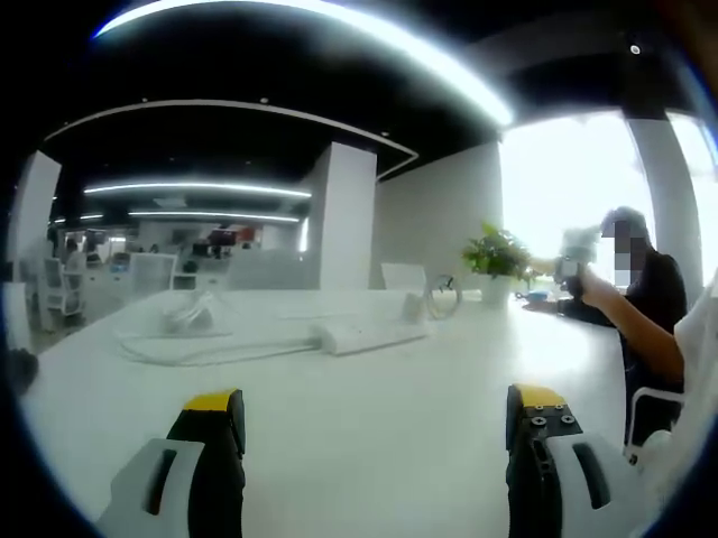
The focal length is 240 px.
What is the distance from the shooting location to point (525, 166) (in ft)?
5.90

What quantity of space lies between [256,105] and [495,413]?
10.510 ft

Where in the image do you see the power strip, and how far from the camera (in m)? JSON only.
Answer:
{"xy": [370, 334], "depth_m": 0.329}

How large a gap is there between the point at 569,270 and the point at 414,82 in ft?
7.61

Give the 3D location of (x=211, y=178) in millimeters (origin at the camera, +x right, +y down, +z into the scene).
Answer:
(-2881, -1856, 3384)

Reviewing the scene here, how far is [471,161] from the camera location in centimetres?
230.5

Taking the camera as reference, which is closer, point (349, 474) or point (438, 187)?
point (349, 474)

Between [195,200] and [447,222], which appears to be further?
[195,200]

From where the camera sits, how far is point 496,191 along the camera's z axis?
207.1cm

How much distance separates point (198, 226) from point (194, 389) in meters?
4.53

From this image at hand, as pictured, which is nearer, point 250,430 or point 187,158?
point 250,430

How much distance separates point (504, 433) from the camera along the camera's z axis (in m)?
0.14

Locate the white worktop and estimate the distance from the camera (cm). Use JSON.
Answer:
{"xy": [370, 448], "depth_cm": 13.5}

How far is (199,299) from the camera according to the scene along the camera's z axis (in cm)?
35.8

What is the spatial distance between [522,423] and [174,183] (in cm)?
496.5

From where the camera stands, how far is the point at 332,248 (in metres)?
3.04

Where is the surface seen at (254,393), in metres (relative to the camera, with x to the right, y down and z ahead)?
(-0.106, 0.106, 0.184)

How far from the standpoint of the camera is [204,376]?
191mm

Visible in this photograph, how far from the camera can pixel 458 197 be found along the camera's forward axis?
98.33 inches
